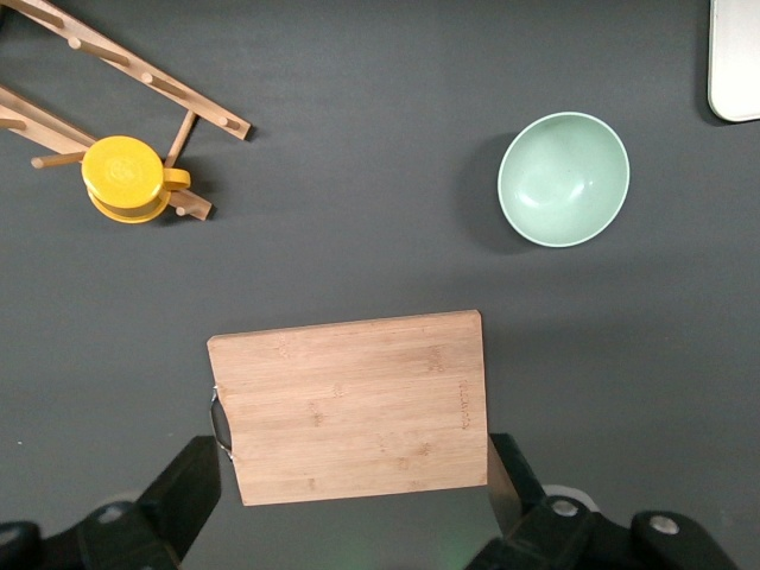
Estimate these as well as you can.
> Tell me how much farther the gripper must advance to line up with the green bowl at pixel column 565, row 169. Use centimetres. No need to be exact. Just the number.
36
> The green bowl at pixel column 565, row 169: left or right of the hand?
right
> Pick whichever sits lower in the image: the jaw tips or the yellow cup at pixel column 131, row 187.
the jaw tips
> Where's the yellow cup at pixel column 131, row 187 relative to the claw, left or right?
left
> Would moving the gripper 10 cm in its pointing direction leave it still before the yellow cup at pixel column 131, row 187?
yes
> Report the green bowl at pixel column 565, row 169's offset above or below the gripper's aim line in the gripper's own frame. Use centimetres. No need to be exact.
up: 16
